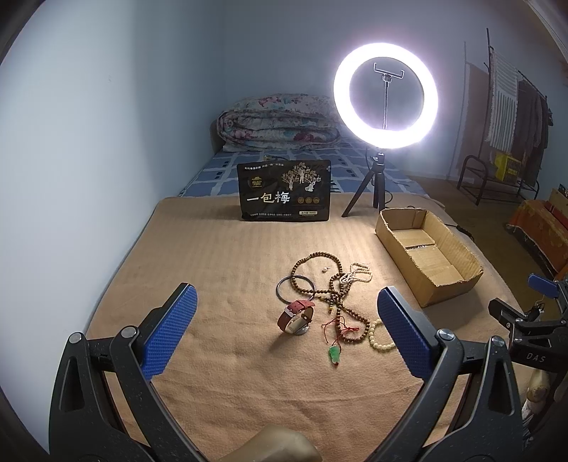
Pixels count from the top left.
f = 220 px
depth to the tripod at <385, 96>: 400 mm
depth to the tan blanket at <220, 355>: 275 mm
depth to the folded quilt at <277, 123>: 1128 mm
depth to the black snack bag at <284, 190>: 555 mm
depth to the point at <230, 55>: 1207 mm
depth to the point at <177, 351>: 270 mm
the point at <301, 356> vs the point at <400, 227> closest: The point at <301, 356>
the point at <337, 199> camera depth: 676 mm
